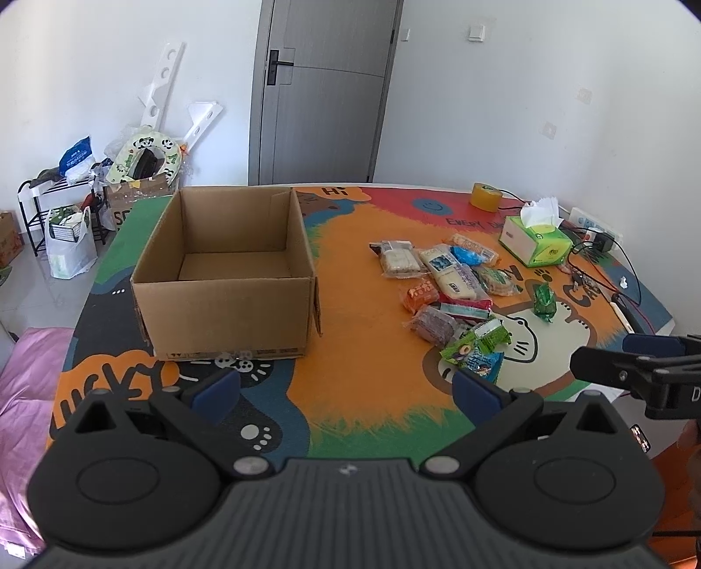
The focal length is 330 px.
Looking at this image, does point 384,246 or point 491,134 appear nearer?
point 384,246

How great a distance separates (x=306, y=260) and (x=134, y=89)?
1.915m

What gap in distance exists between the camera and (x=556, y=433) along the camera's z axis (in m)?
0.063

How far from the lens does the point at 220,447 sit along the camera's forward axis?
0.064 m

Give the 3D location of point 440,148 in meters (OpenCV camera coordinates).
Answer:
(0.459, -0.724, 1.461)

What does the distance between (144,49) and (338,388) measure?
2029 mm

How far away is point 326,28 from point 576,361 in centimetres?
209.3

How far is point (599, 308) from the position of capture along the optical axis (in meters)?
0.472

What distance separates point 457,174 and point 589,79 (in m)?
0.796

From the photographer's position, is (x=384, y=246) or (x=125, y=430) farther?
(x=384, y=246)

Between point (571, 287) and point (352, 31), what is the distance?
1.915 meters

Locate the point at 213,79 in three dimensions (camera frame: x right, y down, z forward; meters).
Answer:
(-0.768, -1.223, 1.448)

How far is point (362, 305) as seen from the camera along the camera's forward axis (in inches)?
15.38

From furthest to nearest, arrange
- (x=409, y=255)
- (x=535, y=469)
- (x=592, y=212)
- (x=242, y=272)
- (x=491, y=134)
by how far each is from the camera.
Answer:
(x=491, y=134) > (x=592, y=212) > (x=409, y=255) > (x=242, y=272) > (x=535, y=469)

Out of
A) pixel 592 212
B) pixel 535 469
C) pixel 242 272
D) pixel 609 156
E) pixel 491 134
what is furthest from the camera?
pixel 491 134

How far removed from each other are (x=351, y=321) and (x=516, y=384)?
202mm

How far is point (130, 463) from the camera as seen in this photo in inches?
2.00

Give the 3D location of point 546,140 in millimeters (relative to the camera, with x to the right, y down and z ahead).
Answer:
(685, -529, 879)

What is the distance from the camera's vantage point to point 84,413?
63 mm

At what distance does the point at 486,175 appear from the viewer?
120.2 cm

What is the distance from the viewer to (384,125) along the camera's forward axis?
1.929 metres

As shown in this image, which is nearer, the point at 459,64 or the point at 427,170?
the point at 459,64

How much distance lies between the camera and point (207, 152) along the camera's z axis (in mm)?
1713
